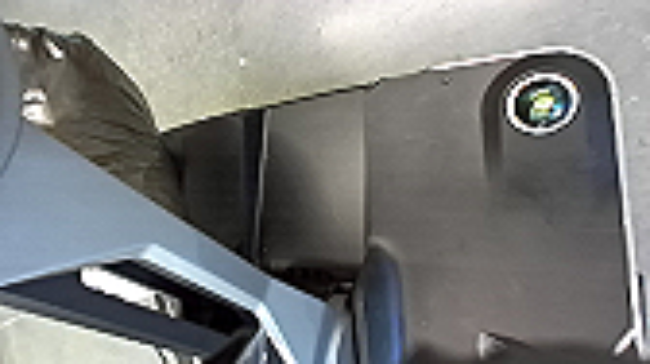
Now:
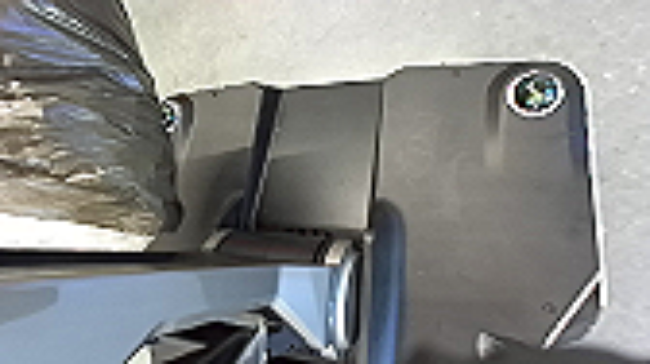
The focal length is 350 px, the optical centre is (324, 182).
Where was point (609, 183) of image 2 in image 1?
out of view
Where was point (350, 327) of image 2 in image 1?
out of view
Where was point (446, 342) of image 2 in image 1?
out of view
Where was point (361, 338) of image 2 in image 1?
out of view
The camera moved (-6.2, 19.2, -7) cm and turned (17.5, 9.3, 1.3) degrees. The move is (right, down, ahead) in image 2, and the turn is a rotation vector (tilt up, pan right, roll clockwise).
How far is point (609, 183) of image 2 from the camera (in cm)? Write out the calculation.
Same point in image 1: out of view, so can't triangulate
Depth ≈ 58.5 cm
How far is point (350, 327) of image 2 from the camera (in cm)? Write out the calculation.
Same point in image 1: out of view, so can't triangulate
Depth ≈ 34.2 cm
